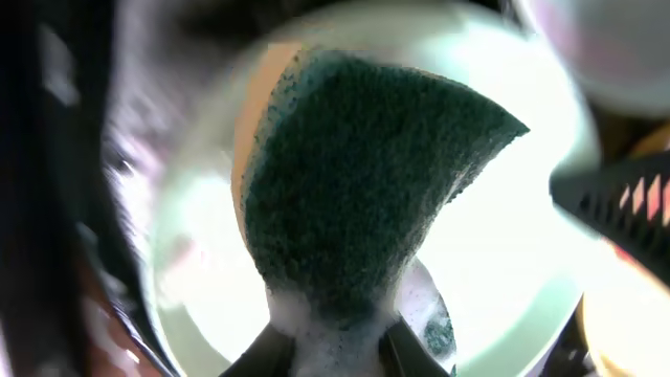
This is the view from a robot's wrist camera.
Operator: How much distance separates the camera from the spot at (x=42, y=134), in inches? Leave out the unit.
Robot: 4.3
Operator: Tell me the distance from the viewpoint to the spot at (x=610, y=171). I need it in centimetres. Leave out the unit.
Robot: 13.2
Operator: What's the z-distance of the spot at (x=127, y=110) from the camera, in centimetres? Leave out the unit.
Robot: 11.3
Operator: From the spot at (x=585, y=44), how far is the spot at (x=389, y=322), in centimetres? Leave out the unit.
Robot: 14.5
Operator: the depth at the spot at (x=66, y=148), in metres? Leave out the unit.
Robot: 0.113
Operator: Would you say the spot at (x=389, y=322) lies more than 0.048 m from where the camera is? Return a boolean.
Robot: true
